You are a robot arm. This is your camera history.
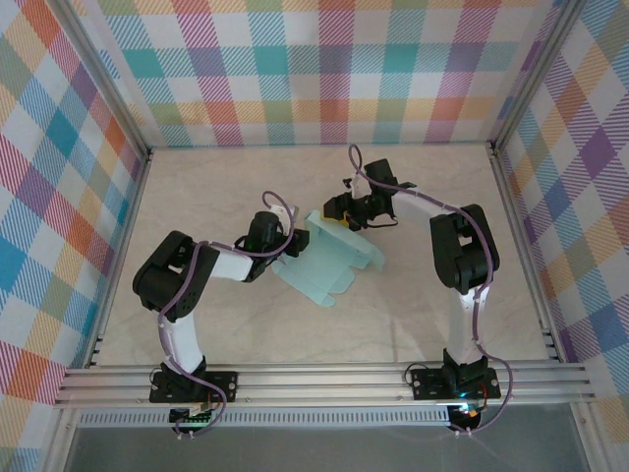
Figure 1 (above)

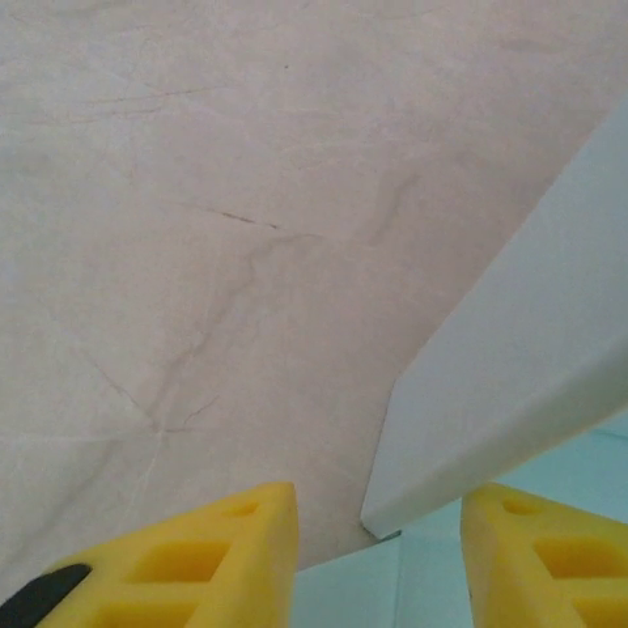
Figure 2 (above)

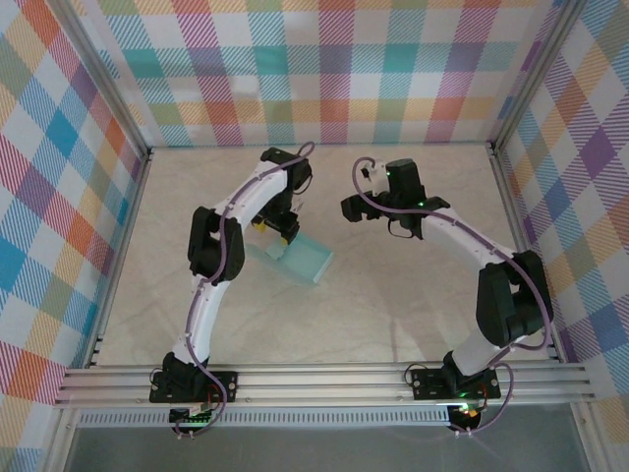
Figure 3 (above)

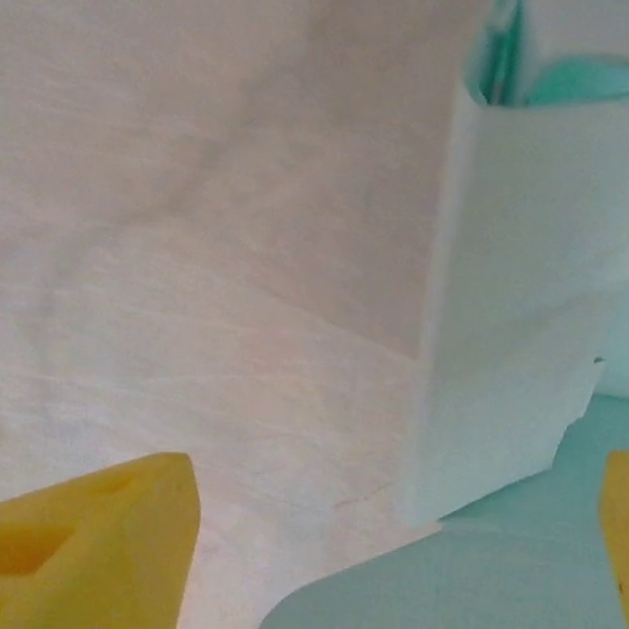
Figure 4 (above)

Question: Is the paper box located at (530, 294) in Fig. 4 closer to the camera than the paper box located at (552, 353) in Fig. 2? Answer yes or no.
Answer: No

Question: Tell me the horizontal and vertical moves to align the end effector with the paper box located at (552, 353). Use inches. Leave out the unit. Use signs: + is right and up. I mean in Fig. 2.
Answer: [0.9, 1.5]

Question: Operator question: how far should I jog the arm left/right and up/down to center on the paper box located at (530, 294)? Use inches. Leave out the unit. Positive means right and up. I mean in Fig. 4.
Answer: [0.8, 0.9]

